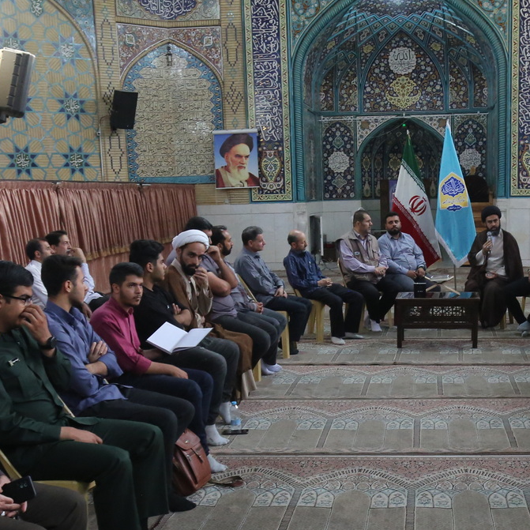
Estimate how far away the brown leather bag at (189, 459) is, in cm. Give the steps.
Edges: (185, 430), (195, 492)
Actual size: about 28.0 cm
Apparent size = sqrt((195 - 185)^2 + (492 - 430)^2) = 63 px
Focal length: about 820 px
Depth = focal length * actual size / apparent size = 820 * 28.0 / 63 = 364.4 cm
